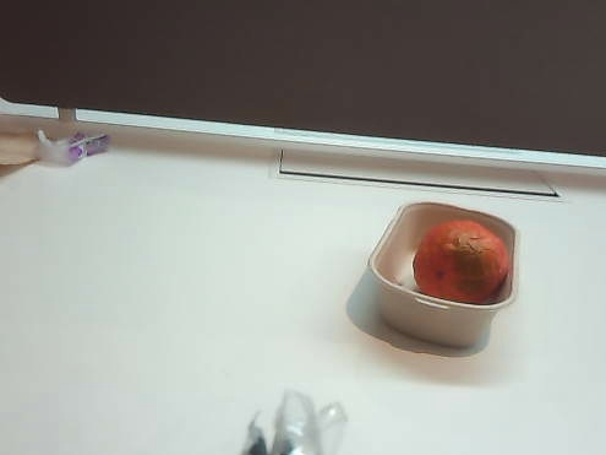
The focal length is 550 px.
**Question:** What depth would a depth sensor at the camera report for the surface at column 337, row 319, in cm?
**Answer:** I'd say 43.8cm.

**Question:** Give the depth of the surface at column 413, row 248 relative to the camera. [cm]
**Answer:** The camera is 53.8cm from the surface at column 413, row 248.

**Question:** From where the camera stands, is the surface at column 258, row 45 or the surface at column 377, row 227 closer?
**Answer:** The surface at column 377, row 227 is the nearer one.

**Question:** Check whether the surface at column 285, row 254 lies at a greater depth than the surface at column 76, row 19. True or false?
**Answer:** False

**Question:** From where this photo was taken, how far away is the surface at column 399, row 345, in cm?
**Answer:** Roughly 41.5cm from the viewpoint.

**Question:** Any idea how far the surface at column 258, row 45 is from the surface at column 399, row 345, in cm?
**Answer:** The distance is about 49.2cm.

